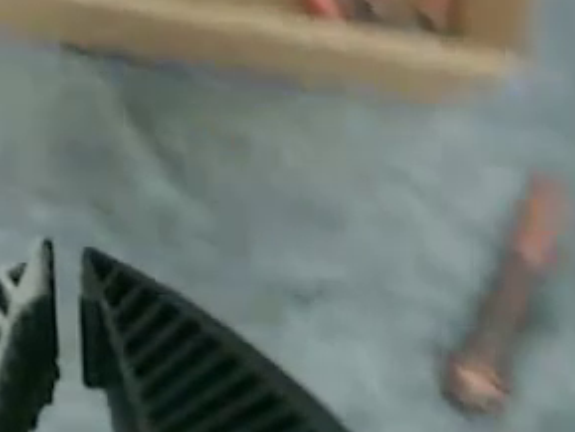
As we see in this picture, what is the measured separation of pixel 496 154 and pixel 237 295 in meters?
0.093

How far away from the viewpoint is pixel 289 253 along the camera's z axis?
0.837 ft

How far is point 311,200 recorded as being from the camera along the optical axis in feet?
0.851

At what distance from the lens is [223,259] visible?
0.816ft

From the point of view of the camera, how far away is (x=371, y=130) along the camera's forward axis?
0.270 meters

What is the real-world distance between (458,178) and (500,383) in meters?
0.059

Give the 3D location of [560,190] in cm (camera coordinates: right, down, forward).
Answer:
(8.1, -0.8, 28.8)

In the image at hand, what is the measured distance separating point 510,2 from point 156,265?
126mm

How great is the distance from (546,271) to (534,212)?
0.059ft

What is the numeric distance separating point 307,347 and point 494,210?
7.2 cm

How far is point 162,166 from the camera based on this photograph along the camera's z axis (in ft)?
0.815

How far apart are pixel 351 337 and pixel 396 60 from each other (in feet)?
0.253

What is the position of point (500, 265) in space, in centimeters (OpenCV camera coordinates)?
(6.1, 1.4, 27.5)

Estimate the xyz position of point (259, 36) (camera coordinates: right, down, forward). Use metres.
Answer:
(-0.007, -0.048, 0.240)

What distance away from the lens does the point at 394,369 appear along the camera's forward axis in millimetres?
258

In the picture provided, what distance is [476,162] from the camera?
279 millimetres

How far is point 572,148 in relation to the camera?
0.294 metres

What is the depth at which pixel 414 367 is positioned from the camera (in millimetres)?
261
